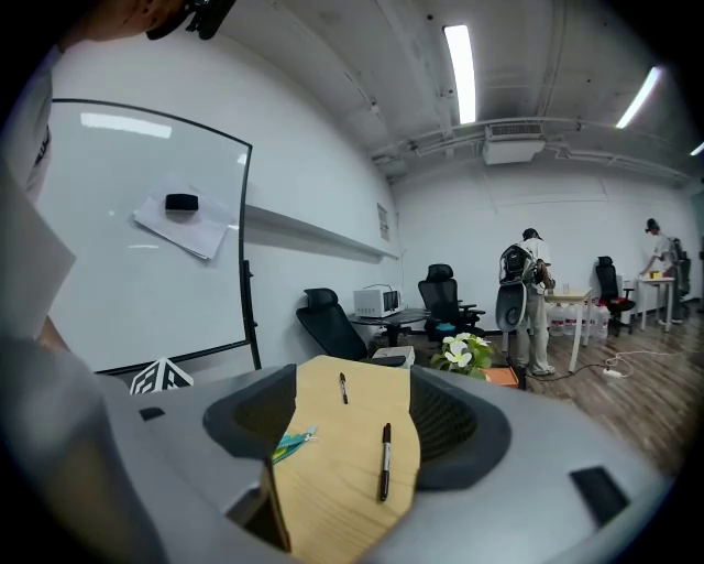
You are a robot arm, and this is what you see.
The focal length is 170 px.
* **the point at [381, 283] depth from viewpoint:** 2.46 m
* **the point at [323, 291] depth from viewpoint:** 1.26 m
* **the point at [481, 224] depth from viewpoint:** 2.23 m
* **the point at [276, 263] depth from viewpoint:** 1.04 m
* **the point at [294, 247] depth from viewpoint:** 1.17 m
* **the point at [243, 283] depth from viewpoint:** 0.58 m
